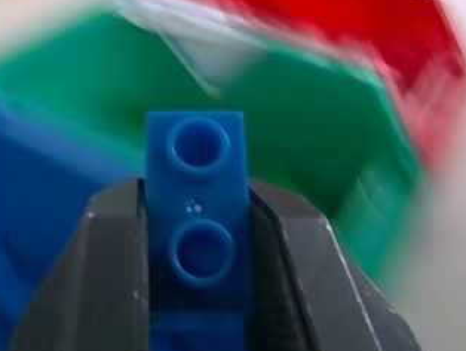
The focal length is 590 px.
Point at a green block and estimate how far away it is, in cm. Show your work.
Location: (364, 150)
Edges: (59, 27), (414, 194)
Apparent span = √((414 - 59)² + (194 - 27)²) = 392 px
True span ≈ 17.8 cm
Depth = focal length · true span / apparent span = 590 · 17.8 / 392 = 26.8 cm
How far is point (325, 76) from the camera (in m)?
0.260
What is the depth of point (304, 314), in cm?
6.3
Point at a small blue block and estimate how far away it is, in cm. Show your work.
Location: (196, 155)
Edges: (193, 113), (201, 318)
Apparent span = √((201 - 193)² + (318 - 113)²) = 205 px
True span ≈ 3.0 cm
Depth = focal length · true span / apparent span = 590 · 3.0 / 205 = 8.6 cm
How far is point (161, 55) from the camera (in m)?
0.299
